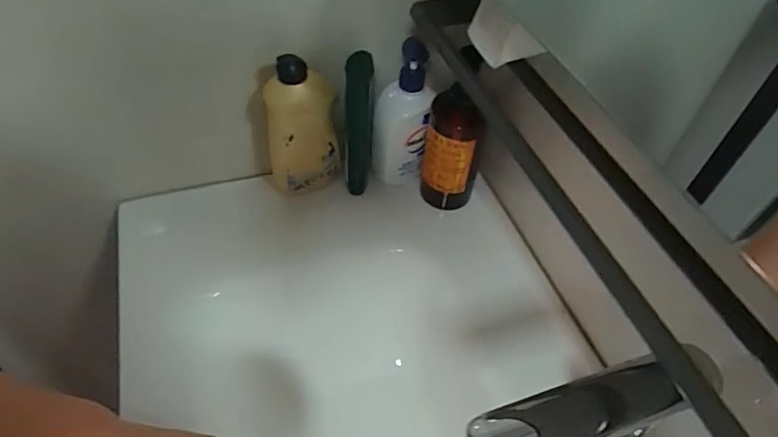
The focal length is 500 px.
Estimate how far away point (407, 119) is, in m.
0.59
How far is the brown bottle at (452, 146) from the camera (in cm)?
62.6
